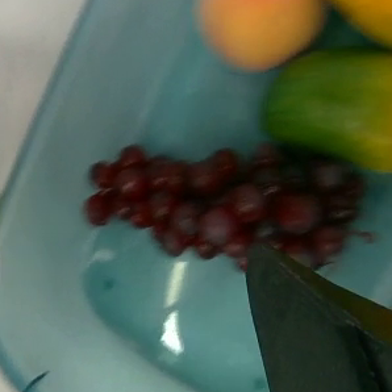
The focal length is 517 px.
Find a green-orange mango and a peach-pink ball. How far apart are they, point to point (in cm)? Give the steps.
Green-orange mango: at (378, 108), depth ≈ 26.6 cm
Peach-pink ball: at (259, 3), depth ≈ 28.5 cm
Gap in the image plane ≈ 8.4 cm
Depth gap = 28.5 - 26.6 = 1.9 cm
Distance = sqrt(gap in the image plane^2 + depth gap^2) = sqrt(8.4^2 + 1.9^2) = 8.6 cm
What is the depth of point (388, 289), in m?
0.302
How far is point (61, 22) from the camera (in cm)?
42.4
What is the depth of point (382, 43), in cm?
27.4
